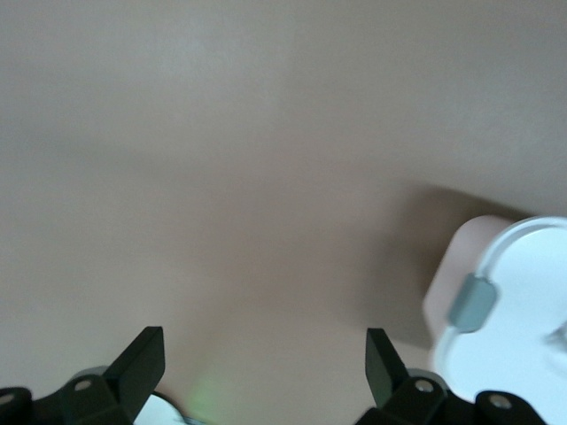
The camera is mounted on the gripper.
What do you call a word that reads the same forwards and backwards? A palindrome
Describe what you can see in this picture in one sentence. My two black gripper fingers reach in from the bottom edge over a plain pale surface, with a white lidded container with a grey clip on the right and part of another pale object at the bottom.
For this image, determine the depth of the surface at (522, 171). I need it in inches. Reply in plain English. The surface at (522, 171) sits about 18.7 inches away.
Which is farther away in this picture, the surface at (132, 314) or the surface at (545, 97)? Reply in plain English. the surface at (132, 314)
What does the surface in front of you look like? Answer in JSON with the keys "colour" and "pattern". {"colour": "greyish beige", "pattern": "plain"}
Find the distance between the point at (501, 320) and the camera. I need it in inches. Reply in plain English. That's 15.0 inches.
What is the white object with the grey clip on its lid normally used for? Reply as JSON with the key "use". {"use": "holding or storing things"}
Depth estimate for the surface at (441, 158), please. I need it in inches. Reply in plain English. Close to 18.9 inches.
